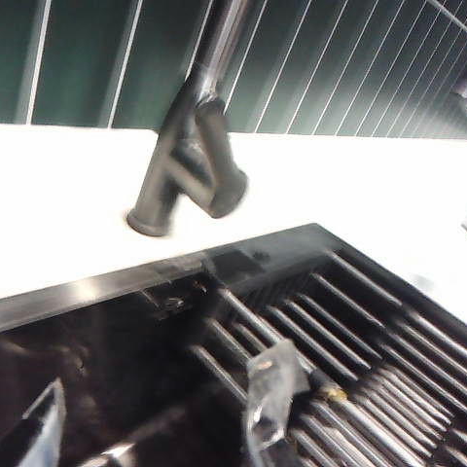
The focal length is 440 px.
Along the tool's pointing axis, how far past the tip is the faucet seen at (192, 164)?
Answer: Approx. 0.250 m
Determine the left-right offset of the faucet seen at (192, 164) from the fingertips.
Answer: 0.006 m to the right
